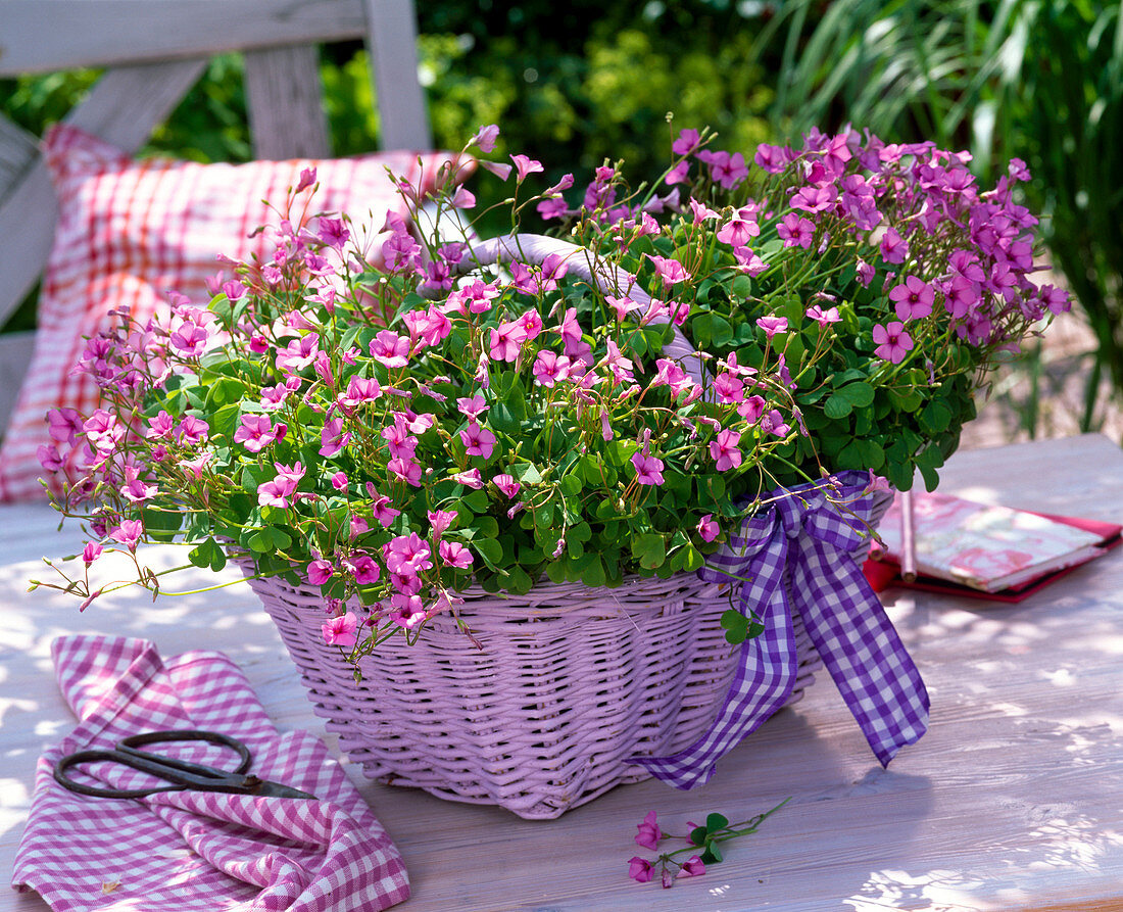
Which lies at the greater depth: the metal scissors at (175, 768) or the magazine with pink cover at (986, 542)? the magazine with pink cover
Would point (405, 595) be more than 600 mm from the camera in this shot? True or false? true
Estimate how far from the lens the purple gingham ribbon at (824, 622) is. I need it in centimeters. approx. 110.6 cm
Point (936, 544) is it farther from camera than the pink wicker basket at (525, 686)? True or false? true
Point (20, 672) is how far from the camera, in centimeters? approx. 134.0 cm
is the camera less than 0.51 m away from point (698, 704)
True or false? false
